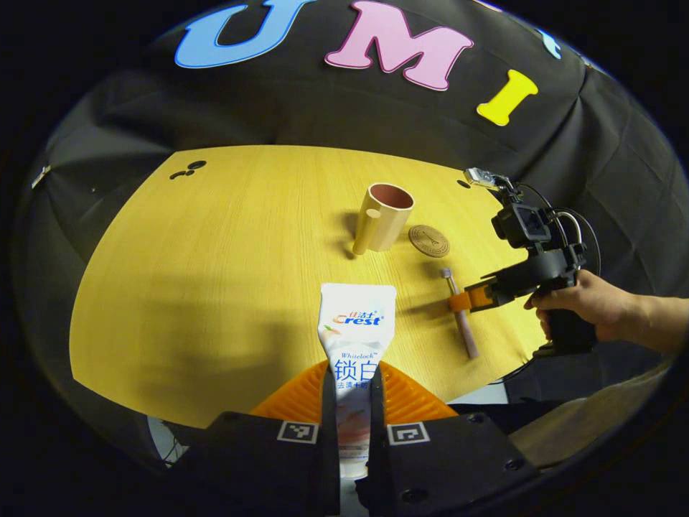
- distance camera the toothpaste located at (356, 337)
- 5 in
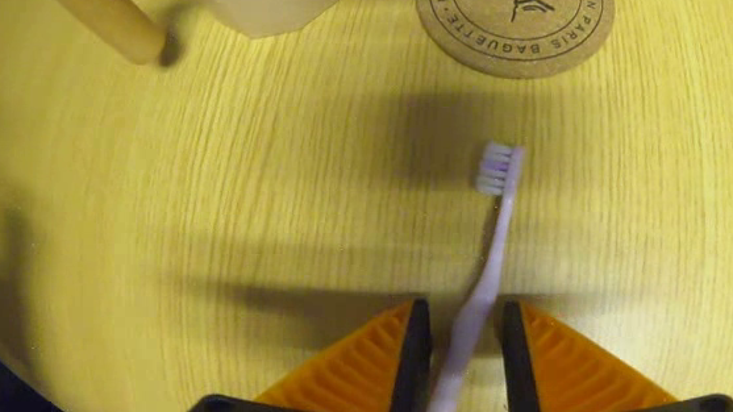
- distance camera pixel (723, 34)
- 6 in
